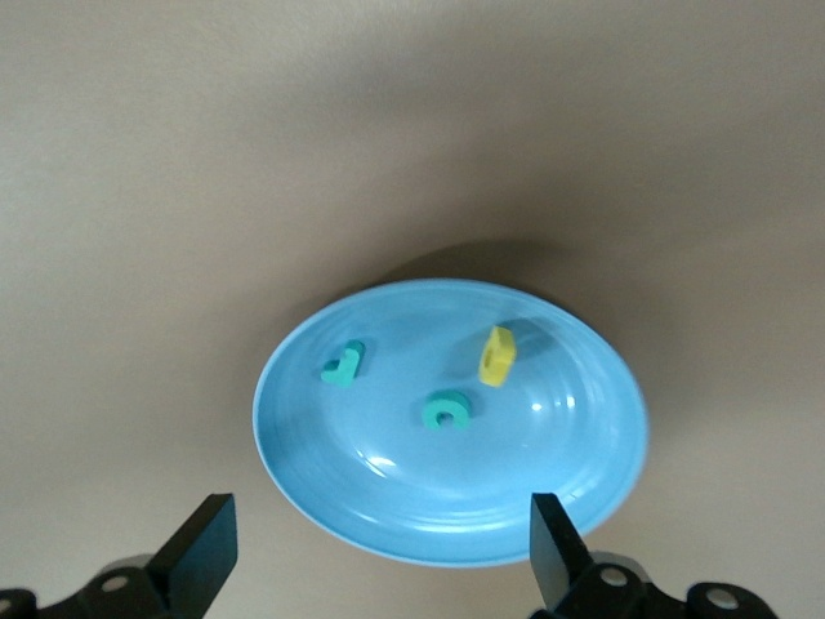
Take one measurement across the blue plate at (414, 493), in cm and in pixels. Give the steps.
Actual size ≈ 19.3 cm
Edges: (253, 423), (646, 423)
Apparent size = 646 - 253 = 393 px
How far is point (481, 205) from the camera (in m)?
0.212
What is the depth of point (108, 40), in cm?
18.9
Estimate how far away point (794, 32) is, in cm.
17.2
